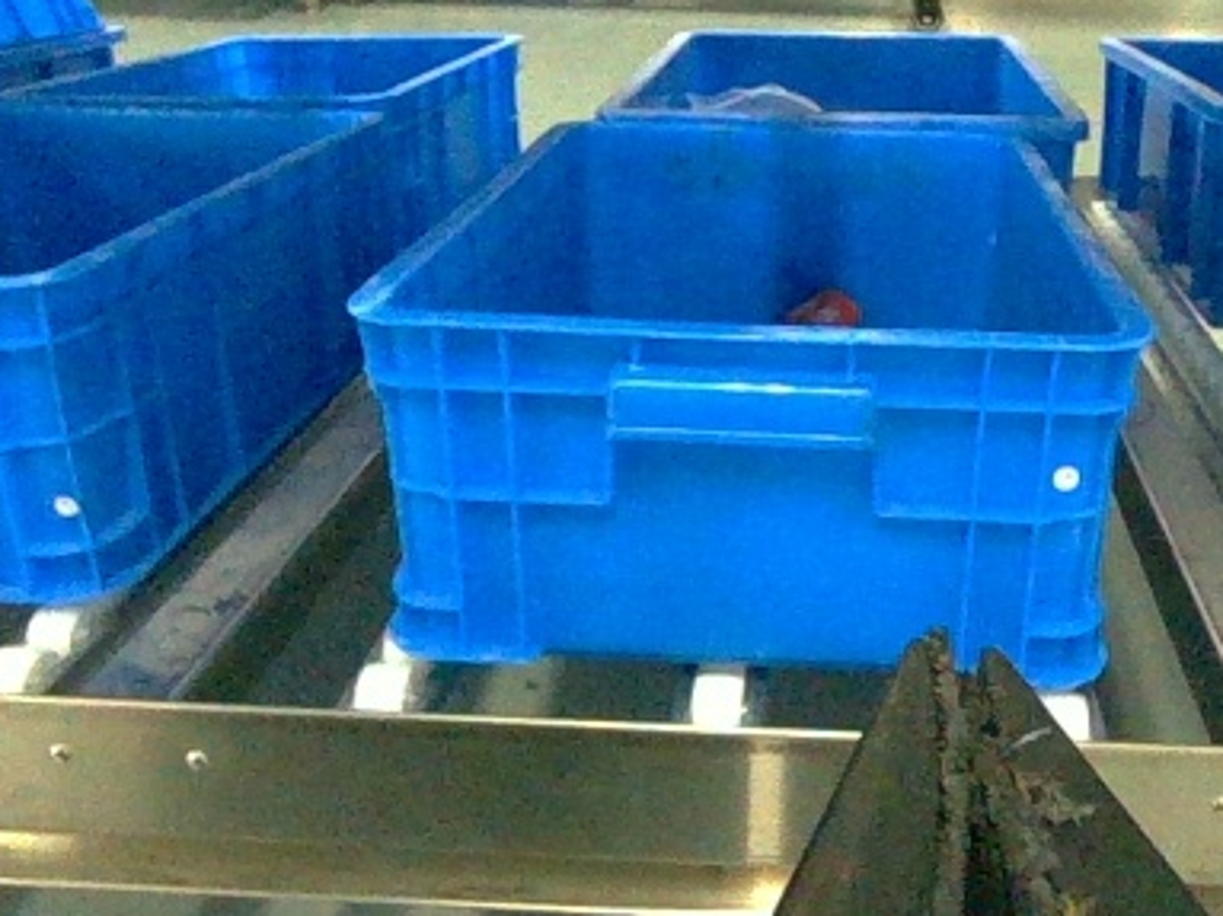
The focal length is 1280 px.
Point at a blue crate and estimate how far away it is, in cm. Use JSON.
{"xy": [646, 467], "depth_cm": 52.2}
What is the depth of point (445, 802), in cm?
51.4
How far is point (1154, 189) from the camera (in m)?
1.16
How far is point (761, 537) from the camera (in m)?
0.54
